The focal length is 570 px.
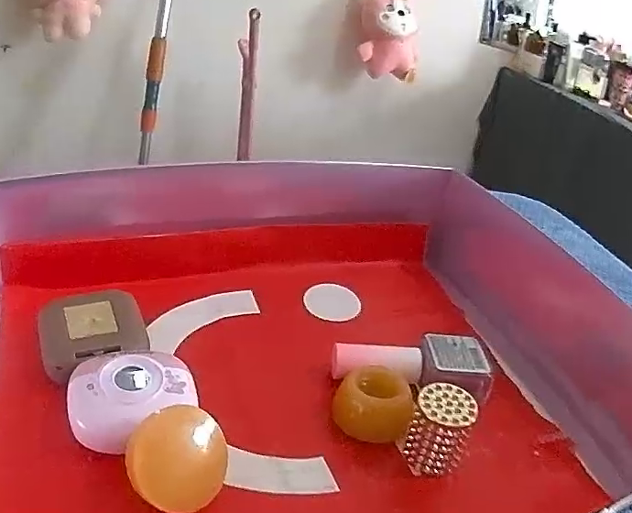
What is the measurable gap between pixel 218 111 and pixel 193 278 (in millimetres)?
1104

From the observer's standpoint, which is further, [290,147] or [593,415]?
[290,147]

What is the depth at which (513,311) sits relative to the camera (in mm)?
321

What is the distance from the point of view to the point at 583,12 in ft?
5.245

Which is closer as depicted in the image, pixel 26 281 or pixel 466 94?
pixel 26 281

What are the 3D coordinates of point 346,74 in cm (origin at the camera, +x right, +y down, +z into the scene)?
(9.5, -47.1, 142.0)

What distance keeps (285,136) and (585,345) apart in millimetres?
1235

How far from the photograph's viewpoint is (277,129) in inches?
55.93

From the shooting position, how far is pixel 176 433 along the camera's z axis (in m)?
0.173

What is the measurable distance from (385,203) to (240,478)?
0.667 ft

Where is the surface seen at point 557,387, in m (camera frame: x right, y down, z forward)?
(0.135, 0.064, 0.287)

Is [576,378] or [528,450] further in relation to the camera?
[576,378]

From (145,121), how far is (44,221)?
0.944m

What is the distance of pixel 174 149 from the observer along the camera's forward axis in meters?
1.349

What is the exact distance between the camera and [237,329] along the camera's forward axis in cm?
28.4

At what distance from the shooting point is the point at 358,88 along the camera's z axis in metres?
1.448

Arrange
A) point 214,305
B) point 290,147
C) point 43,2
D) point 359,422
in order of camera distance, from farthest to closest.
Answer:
point 290,147
point 43,2
point 214,305
point 359,422

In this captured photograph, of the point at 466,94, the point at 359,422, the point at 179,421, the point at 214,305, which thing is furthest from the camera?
the point at 466,94

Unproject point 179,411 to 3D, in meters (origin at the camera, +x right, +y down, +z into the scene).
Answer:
(-0.045, 0.052, 0.180)

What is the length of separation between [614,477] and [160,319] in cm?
24.4

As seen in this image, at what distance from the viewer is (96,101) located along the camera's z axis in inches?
48.20

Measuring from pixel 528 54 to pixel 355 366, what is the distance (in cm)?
156.6

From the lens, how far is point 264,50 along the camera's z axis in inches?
51.62
